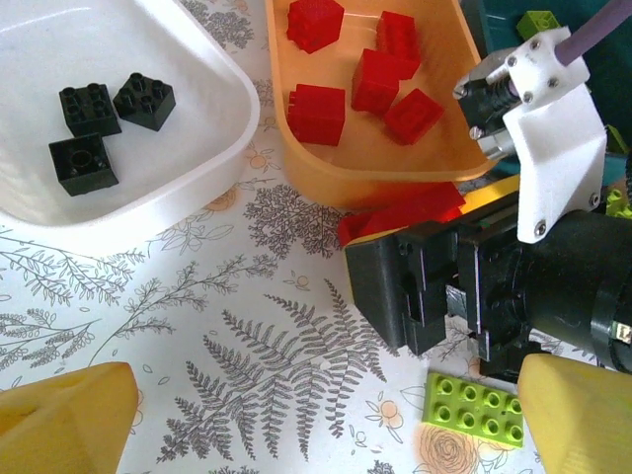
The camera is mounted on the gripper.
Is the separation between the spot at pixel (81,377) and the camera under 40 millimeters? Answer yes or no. No
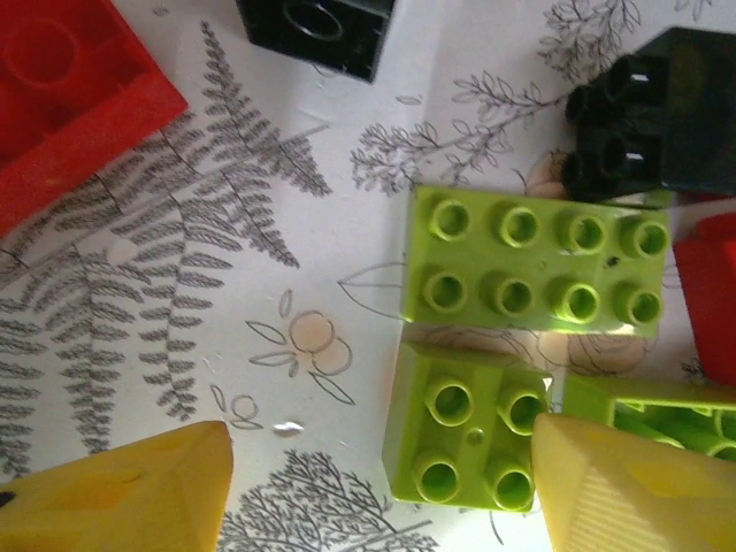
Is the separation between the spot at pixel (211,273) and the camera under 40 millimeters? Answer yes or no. No
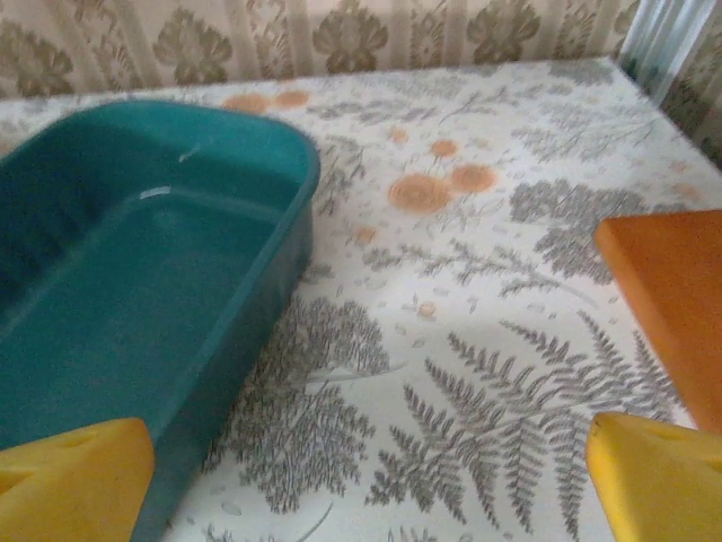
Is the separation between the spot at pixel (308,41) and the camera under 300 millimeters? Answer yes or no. No
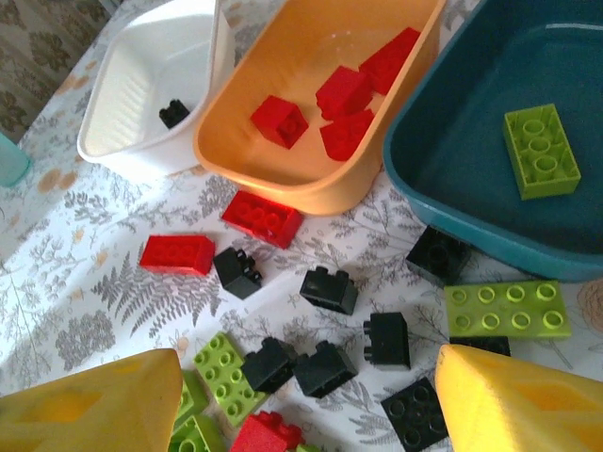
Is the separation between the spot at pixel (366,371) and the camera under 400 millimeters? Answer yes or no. Yes
